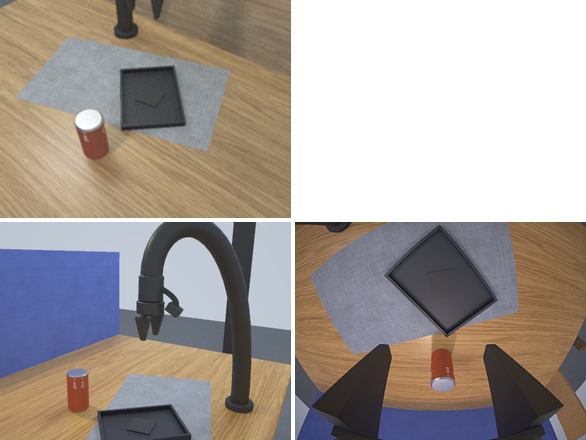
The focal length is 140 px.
Question: depth from camera for the tray at (437, 259)
Answer in centimetres.
Answer: 28.6

Question: Depth of the can at (442, 370) from the viewer, in centimetres?
Answer: 34.1

Question: Check if pixel (541, 223) is closer to camera than pixel (308, 309).
Answer: yes

Question: What's the z-distance of pixel (531, 241) from the camera, in centimetres?
Answer: 25.5

